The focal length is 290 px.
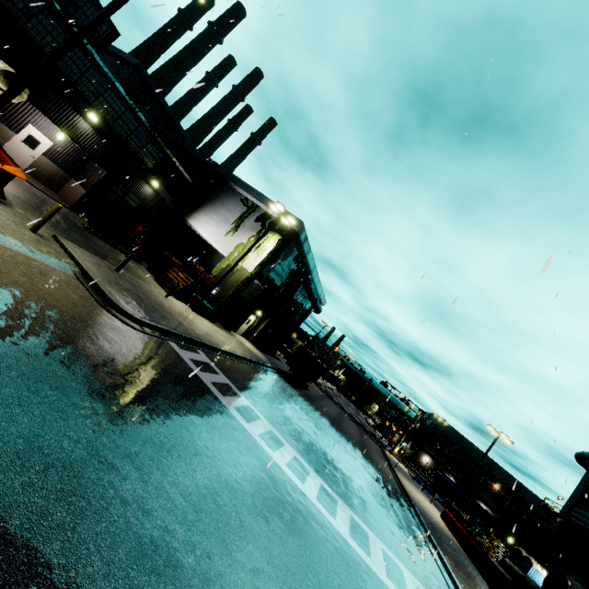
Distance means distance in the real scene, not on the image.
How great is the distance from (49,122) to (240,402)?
2031cm

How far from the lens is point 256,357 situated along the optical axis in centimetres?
2552

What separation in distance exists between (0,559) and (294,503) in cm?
700

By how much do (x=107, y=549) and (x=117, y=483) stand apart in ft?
3.34

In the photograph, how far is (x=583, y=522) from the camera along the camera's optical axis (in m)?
26.4

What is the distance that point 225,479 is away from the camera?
6.77m

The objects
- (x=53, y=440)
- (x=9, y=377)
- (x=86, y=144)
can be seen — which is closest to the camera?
(x=53, y=440)

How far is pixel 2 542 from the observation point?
9.52 feet

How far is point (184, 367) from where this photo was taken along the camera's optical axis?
430 inches

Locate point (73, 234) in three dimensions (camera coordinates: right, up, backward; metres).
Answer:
(-11.03, 3.00, -14.68)

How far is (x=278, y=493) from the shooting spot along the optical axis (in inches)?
318

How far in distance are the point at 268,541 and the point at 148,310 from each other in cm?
981

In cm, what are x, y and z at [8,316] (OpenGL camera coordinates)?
(-570, -43, -587)

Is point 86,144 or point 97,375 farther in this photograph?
point 86,144

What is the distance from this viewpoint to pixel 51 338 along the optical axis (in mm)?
6305

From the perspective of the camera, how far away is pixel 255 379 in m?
18.8

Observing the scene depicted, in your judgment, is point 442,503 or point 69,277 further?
point 442,503

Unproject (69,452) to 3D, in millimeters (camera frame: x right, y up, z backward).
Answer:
(-3292, -2309, -4309)

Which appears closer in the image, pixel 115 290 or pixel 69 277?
pixel 69 277

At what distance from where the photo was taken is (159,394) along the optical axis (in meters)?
7.79

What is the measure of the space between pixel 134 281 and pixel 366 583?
15210 millimetres

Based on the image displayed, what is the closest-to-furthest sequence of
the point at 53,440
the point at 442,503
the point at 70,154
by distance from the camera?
1. the point at 53,440
2. the point at 70,154
3. the point at 442,503

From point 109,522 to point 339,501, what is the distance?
386 inches
